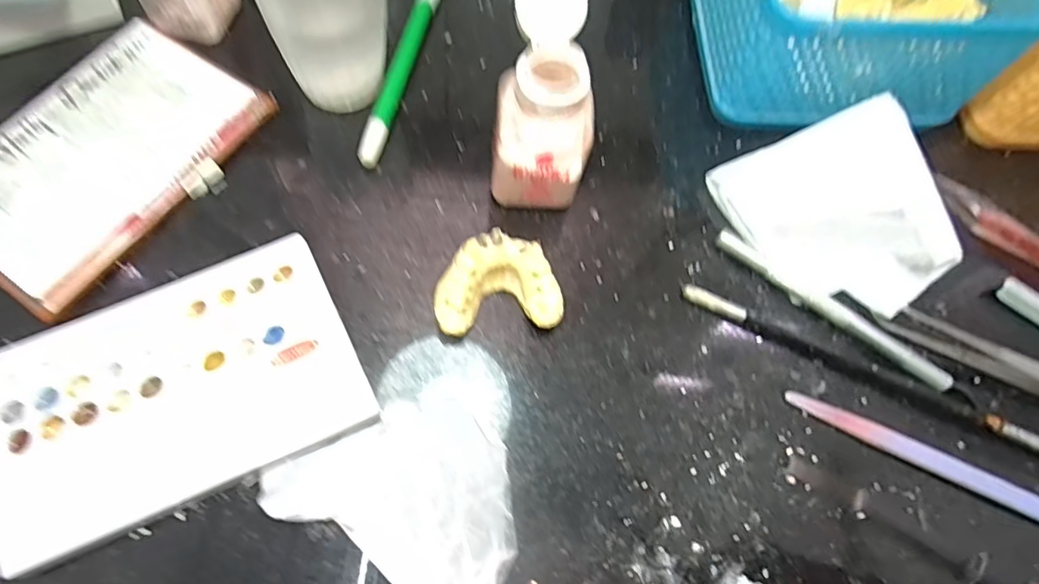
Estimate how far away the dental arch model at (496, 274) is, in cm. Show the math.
Endpoints: (433, 294), (563, 294)
Physical size: about 5.9 cm
Size in the image = 563 - 433 = 130 px
Focal length: about 540 px
Depth = focal length * physical size / size in the image = 540 * 5.9 / 130 = 24.5 cm
